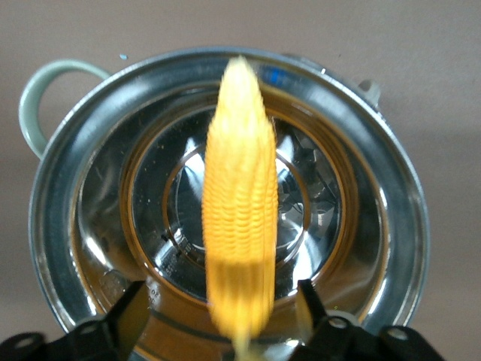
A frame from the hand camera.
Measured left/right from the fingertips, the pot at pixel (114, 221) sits 8.9 cm left.
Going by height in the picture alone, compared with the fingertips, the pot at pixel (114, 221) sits higher.
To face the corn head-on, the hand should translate 0.9 cm right and 5.1 cm up.
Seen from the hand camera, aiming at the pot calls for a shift up.
